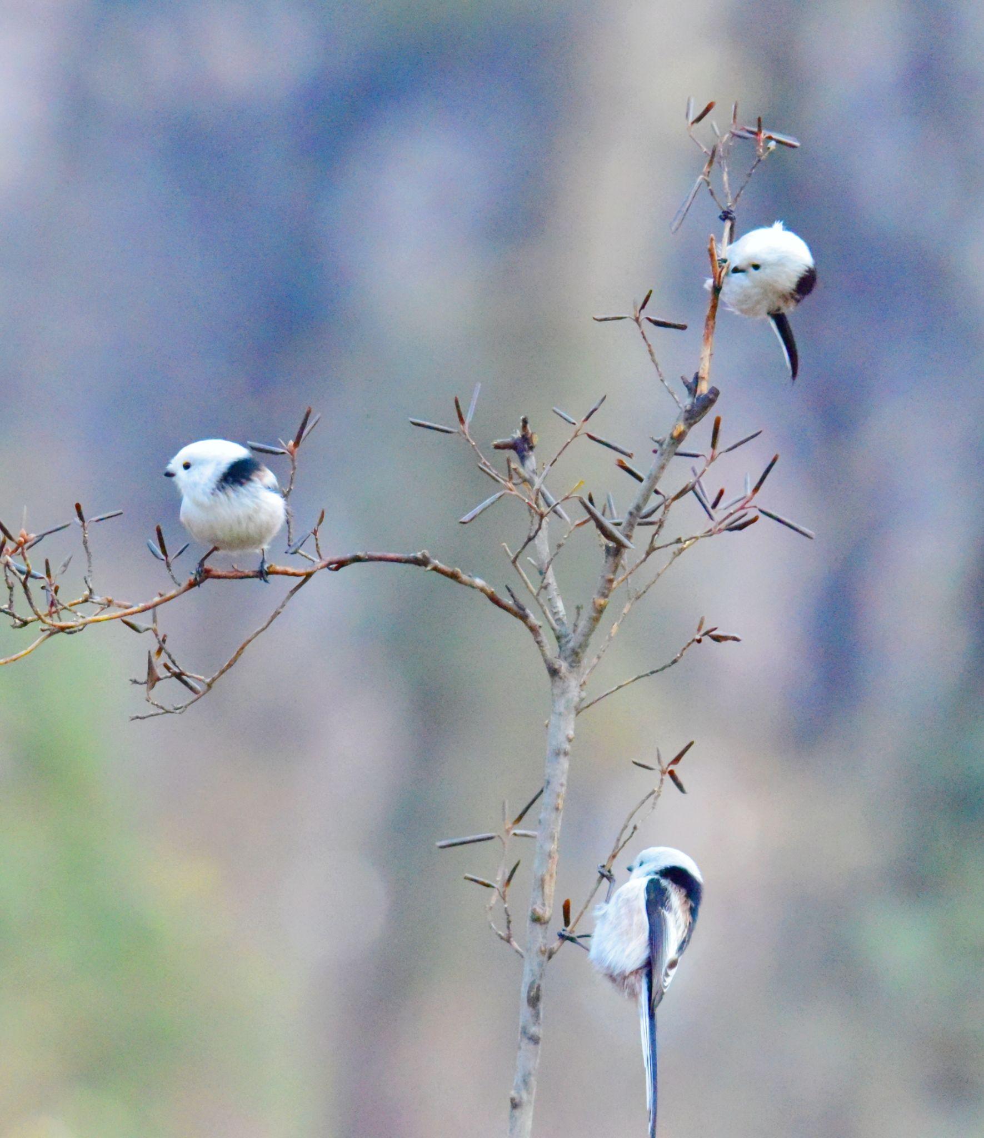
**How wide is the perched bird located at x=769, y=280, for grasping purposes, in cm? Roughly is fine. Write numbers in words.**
Five centimetres

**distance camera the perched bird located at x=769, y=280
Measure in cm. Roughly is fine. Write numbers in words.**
Eighty-two centimetres

